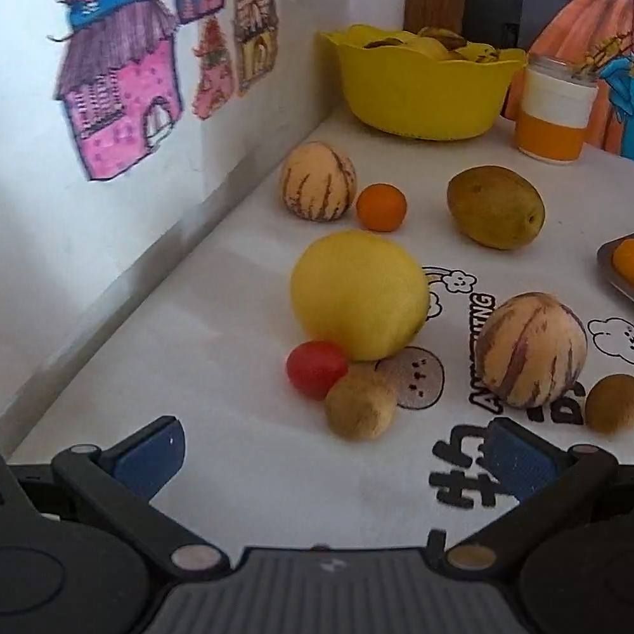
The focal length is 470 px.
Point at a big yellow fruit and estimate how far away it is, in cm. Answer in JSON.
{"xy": [360, 292], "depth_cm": 18.5}
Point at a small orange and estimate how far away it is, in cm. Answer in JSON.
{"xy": [381, 206], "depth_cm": 29.5}
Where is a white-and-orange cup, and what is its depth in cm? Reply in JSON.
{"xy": [557, 100], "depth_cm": 39.9}
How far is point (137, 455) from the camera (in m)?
0.10
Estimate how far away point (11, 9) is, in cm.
10.2
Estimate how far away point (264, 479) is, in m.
0.16
